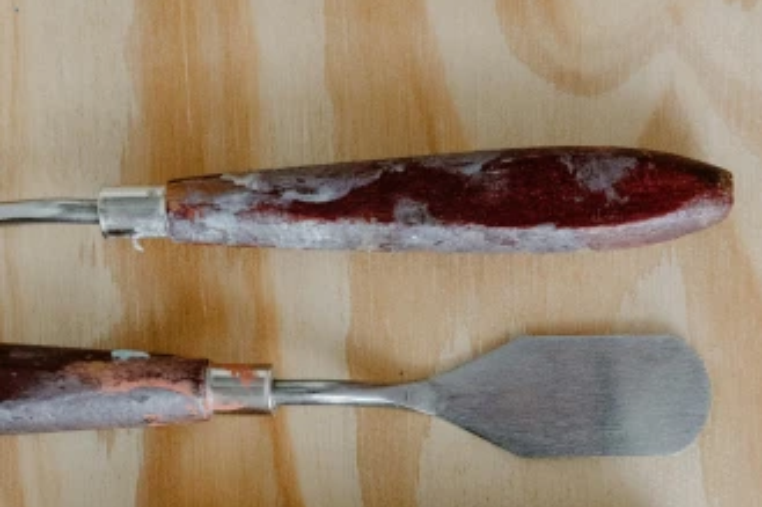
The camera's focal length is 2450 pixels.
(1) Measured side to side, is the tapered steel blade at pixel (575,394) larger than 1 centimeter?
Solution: Yes
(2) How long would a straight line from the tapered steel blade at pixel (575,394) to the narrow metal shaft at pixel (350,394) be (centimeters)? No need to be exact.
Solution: 4 centimeters
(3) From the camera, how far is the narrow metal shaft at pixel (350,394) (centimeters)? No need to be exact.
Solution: 48 centimeters
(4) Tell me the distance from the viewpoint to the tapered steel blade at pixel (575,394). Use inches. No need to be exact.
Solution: 19 inches
